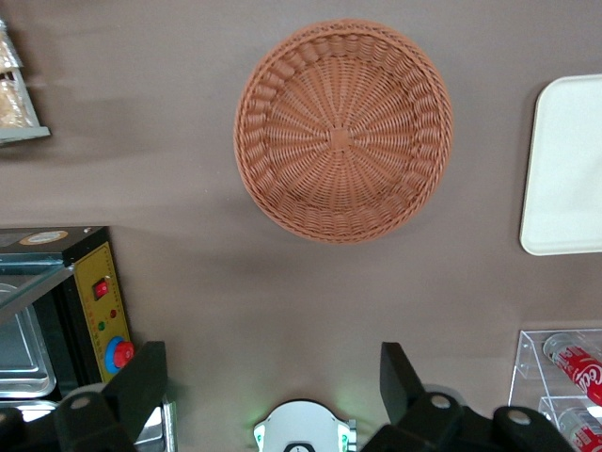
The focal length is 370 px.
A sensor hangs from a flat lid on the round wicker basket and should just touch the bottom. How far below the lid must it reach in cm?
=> 4.5 cm
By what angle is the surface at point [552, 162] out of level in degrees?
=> 1°
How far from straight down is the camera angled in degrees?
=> 18°
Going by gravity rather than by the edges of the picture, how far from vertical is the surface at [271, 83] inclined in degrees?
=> 31°
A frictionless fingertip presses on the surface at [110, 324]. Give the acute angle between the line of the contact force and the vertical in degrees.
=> 84°
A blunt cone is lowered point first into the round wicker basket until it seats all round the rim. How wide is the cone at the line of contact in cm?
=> 27.3 cm
